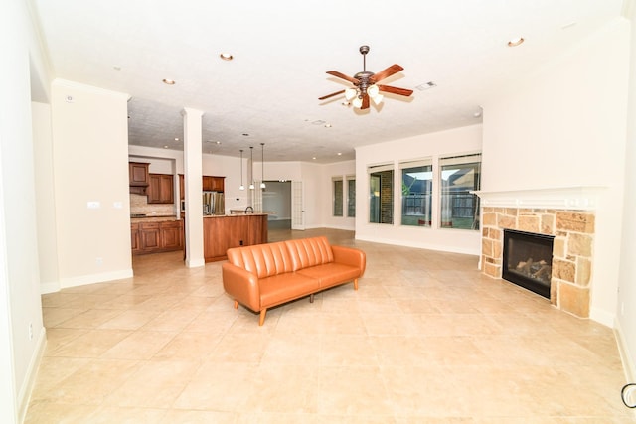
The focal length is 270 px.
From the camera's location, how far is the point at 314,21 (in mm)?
2756

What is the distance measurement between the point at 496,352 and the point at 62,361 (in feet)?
12.7

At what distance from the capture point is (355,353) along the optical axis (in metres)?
2.46

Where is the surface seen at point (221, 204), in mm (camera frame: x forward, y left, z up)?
(9820, 3555, 292)

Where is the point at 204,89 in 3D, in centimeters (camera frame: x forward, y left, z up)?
(446, 190, 204)

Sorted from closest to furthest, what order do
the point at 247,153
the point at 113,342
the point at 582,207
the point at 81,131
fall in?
1. the point at 113,342
2. the point at 582,207
3. the point at 81,131
4. the point at 247,153

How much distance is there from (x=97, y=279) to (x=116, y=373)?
314cm

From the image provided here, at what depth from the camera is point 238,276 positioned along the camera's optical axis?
3049mm

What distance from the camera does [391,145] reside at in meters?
8.30

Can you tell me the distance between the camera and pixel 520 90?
13.8 feet

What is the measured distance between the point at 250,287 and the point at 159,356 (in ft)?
3.23

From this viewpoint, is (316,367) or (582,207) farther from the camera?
(582,207)

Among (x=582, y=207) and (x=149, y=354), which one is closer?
(x=149, y=354)

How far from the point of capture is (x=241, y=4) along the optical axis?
2.54m

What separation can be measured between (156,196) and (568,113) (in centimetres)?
955

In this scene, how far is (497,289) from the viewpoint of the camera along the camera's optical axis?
4152 millimetres

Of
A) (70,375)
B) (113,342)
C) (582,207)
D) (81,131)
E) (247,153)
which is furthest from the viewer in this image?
(247,153)

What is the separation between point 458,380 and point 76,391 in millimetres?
2886

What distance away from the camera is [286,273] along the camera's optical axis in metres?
3.72

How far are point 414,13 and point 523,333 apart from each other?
345cm

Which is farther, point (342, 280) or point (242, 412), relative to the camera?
point (342, 280)

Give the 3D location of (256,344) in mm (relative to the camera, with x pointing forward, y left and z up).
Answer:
(2623, 599, -1295)

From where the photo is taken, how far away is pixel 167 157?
8688mm
